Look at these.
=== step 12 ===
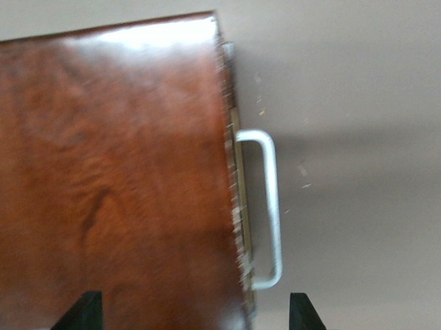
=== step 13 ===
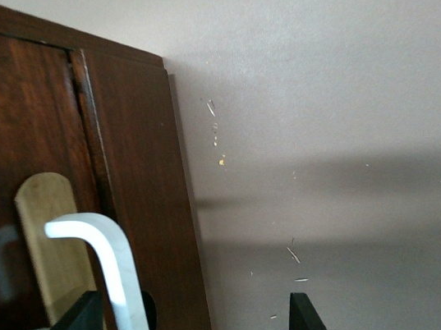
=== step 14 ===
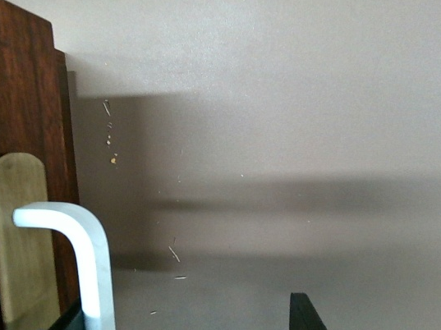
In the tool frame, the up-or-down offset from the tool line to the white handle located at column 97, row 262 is 33mm up.
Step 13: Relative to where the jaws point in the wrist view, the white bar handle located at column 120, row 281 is 21mm up.
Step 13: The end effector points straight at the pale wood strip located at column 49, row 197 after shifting 65mm left and 56mm up.
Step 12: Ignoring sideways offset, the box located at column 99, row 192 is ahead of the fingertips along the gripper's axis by 89mm.
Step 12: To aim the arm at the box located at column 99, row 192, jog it 82mm left and 44mm up.
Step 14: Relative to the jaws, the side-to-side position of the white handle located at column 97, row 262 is 37mm left.
